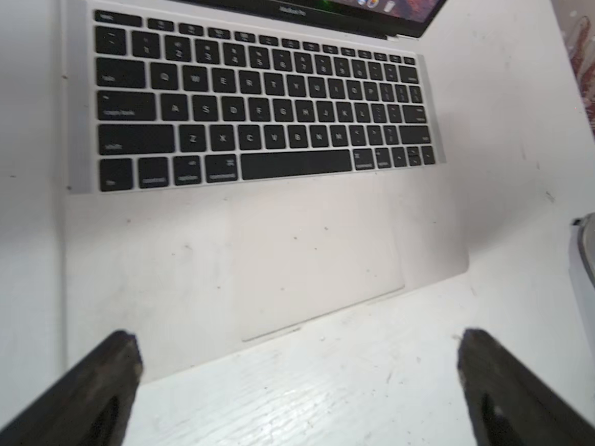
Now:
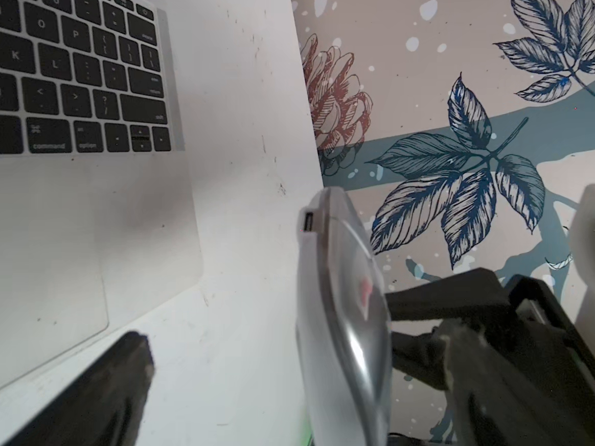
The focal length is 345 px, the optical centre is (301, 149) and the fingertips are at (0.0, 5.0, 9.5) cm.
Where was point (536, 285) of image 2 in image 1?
out of view
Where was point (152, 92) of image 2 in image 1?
[418, 120]
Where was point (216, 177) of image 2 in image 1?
[476, 184]
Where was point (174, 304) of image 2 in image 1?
[446, 285]
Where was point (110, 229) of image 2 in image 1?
[399, 220]
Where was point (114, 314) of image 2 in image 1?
[407, 279]
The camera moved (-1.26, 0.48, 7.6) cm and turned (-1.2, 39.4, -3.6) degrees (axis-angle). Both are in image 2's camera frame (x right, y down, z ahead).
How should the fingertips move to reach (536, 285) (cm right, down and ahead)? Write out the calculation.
Same point in image 1: out of view, so can't triangulate
Depth ≈ 15.3 cm
Right of the camera ≈ 10.5 cm
Down from the camera ≈ 5.7 cm
From the fingertips = (right, down, depth) - fingertips = (10.5, 5.7, 15.3) - (0.0, 5.0, 9.5) = (10.5, 0.7, 5.8) cm
Would closing now pinch that exact spot? no
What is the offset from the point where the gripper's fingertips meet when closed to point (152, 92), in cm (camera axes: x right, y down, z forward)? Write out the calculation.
Same point in image 1: (418, 120)
Lens distortion: small
Without the rotation = (418, 120) rotated by (1.2, -39.4, 3.6) degrees = (173, 112)
Shift in x = 173 - 152 = 21 px
Pixels from centre = 173 - 301 = -128 px
Depth = (focal length × move right - pixels from centre × move ahead) / shift = (345 × (-1.26) - (-128) × 7.6) / 21 = (-434.7 - (-972.8)) / 21 = 538.1 / 21 = 25.6 cm
Right of the camera ≈ -11.1 cm
Down from the camera ≈ -4.0 cm
From the fingertips = (right, down, depth) - fingertips = (-11.1, -4.0, 25.6) - (0.0, 5.0, 9.5) = (-11.1, -9.0, 16.1) cm
Would closing now pinch that exact spot? no
